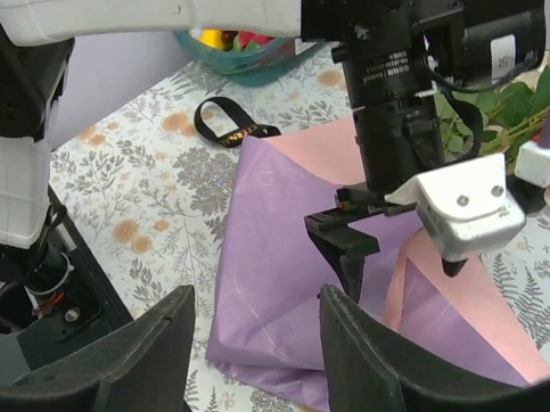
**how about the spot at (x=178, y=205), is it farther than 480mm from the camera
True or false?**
true

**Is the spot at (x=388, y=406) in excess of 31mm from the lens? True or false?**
true

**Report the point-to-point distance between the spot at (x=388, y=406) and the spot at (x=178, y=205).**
approx. 597mm

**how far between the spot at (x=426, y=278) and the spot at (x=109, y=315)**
approx. 386mm

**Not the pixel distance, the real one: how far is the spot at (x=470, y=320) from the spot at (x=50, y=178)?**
approx. 658mm

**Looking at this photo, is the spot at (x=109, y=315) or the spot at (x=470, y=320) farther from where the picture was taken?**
the spot at (x=109, y=315)

